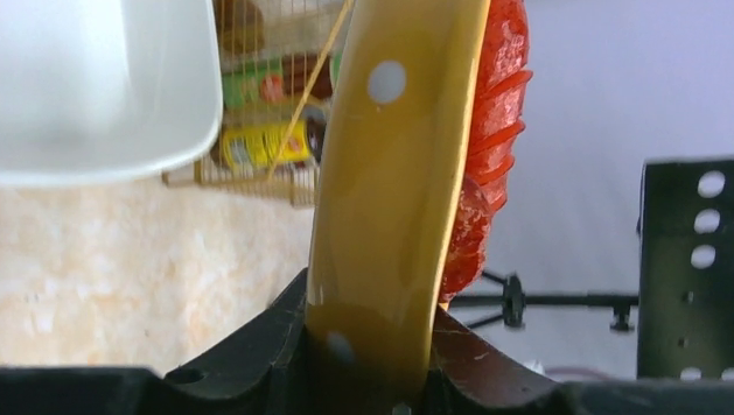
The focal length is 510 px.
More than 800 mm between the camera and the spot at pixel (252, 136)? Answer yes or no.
no
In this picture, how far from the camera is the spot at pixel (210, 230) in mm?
approximately 553 mm
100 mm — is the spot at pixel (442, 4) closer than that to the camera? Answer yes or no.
yes
